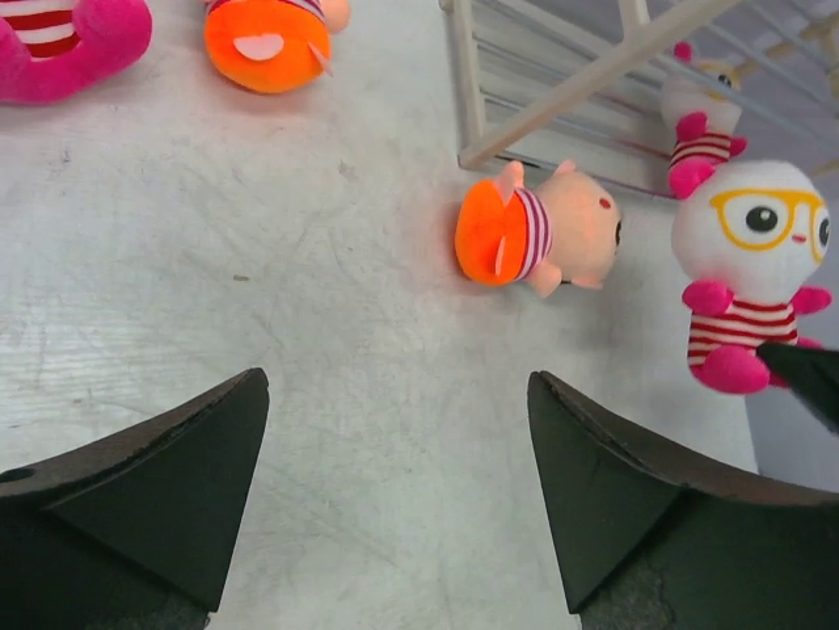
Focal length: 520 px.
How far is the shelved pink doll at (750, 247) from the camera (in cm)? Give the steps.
Physical size: about 18.0 cm
Opposite edges: (748, 162), (755, 392)
Apparent size = sqrt((755 - 748)^2 + (392 - 162)^2) = 230 px
Distance = focal length * physical size / apparent size = 520 * 18.0 / 230 = 40.7 cm
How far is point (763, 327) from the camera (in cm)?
39.8
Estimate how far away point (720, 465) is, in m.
0.082
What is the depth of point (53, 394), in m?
0.284
